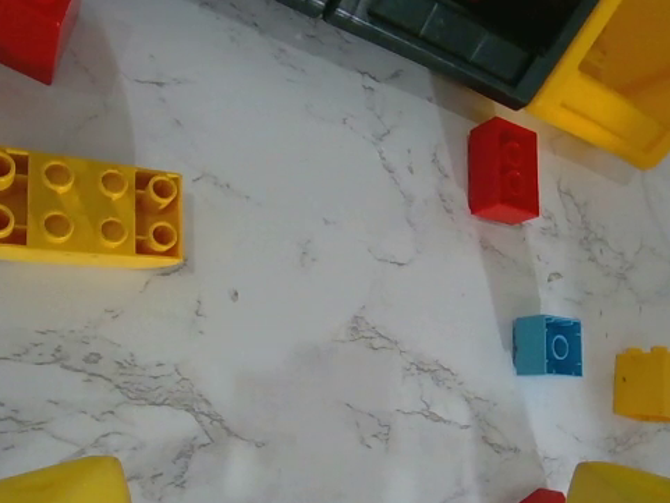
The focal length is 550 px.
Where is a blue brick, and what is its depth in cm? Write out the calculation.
Position in the image: (546, 340)
Edge pixels: (513, 345), (581, 345)
Apparent span = 581 - 513 = 68 px
Physical span ~ 3.7 cm
Distance = focal length * physical span / apparent span = 550 * 3.7 / 68 = 29.9 cm
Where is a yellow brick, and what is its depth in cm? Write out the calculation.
Position in the image: (39, 208)
Edge pixels: (71, 264), (78, 160)
Apparent span = sqrt((78 - 71)**2 + (264 - 160)**2) = 104 px
Physical span ~ 3.3 cm
Distance = focal length * physical span / apparent span = 550 * 3.3 / 104 = 17.5 cm
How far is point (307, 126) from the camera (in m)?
0.24
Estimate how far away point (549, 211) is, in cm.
32.9
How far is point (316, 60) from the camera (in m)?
0.25
